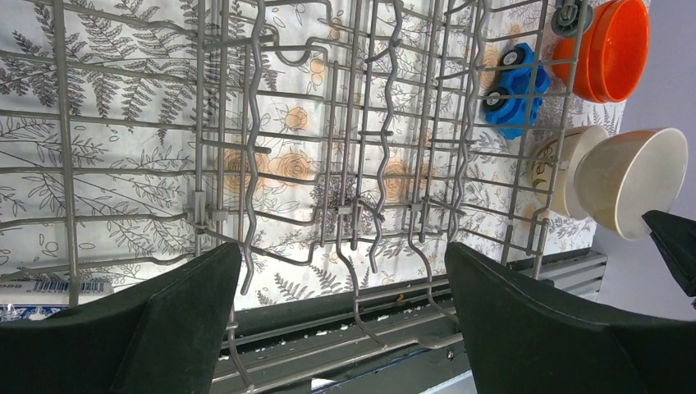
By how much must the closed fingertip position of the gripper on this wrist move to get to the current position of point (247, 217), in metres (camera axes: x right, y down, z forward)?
(-0.075, -0.006, 0.118)

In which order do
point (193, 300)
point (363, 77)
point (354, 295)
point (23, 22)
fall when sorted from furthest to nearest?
point (354, 295)
point (363, 77)
point (23, 22)
point (193, 300)

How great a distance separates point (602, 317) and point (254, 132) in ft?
0.759

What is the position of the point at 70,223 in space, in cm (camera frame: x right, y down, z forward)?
(-16.0, 1.3, 19.9)

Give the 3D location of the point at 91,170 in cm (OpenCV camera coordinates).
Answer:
(-15.0, -1.8, 20.3)

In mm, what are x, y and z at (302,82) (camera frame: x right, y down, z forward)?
(-36, -91, 270)

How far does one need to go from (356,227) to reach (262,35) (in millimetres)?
169

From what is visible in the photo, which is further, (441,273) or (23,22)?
(441,273)

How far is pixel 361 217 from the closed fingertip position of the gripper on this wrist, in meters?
0.177

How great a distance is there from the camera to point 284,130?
10.63 inches

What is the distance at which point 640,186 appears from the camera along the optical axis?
363 millimetres

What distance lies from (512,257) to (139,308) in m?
0.496

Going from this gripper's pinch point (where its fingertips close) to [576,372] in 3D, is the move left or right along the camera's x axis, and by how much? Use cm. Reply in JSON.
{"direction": "right", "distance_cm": 4.5}

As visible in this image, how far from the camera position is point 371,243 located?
1.130 ft

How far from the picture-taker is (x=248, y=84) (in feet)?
0.794

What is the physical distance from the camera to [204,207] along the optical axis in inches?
9.32

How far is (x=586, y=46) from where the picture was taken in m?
0.382

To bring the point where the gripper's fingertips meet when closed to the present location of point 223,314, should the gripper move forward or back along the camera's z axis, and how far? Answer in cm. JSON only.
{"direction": "back", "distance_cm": 2.2}

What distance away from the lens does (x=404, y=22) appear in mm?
310

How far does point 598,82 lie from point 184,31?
420 mm

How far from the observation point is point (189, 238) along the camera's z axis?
0.248 metres

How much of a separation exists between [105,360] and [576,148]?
453 millimetres

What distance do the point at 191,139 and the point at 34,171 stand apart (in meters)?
0.084

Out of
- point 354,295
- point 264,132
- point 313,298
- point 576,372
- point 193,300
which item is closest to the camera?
point 576,372

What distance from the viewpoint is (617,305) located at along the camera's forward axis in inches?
26.55

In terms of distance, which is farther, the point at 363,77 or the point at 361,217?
the point at 361,217

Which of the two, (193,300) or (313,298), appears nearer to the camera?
(193,300)
